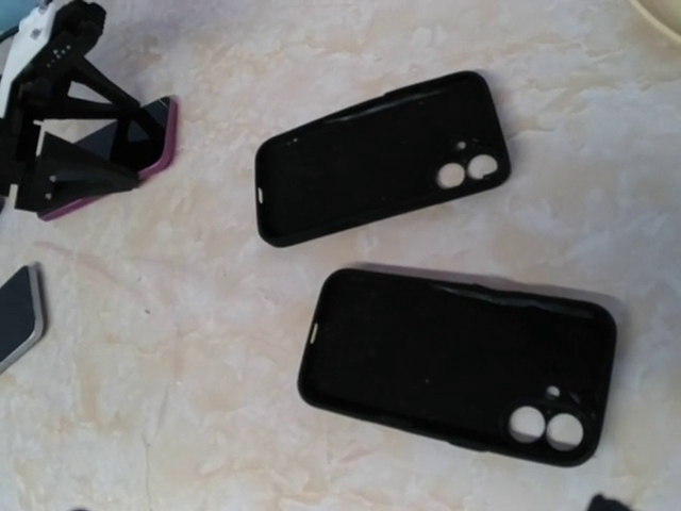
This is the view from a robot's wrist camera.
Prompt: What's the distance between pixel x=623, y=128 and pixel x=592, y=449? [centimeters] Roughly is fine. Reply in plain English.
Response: distance from pixel x=623, y=128 to pixel x=592, y=449 is roughly 16 centimeters

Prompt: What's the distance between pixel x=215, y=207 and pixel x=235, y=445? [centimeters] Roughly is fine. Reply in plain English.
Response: distance from pixel x=215, y=207 to pixel x=235, y=445 is roughly 16 centimeters

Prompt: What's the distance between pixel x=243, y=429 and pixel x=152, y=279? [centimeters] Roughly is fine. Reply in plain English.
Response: distance from pixel x=243, y=429 to pixel x=152, y=279 is roughly 13 centimeters

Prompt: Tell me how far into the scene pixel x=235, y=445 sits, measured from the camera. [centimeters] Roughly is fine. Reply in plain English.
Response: Along the camera's viewing axis, pixel x=235, y=445 is 30 centimeters out.

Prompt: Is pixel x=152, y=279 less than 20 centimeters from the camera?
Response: Nope.

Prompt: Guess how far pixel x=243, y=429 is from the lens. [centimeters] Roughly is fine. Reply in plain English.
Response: Pixel x=243, y=429 sits 30 centimeters from the camera.

